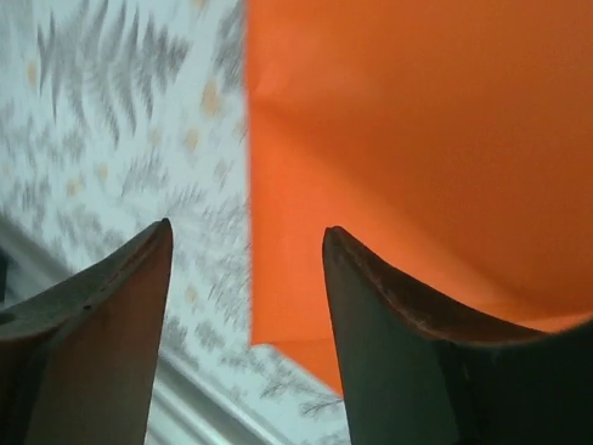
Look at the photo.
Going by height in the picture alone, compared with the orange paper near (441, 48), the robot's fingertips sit lower.
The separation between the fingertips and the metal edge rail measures 21.8cm.
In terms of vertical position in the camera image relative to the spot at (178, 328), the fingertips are further up.
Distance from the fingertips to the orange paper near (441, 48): 11.2cm.
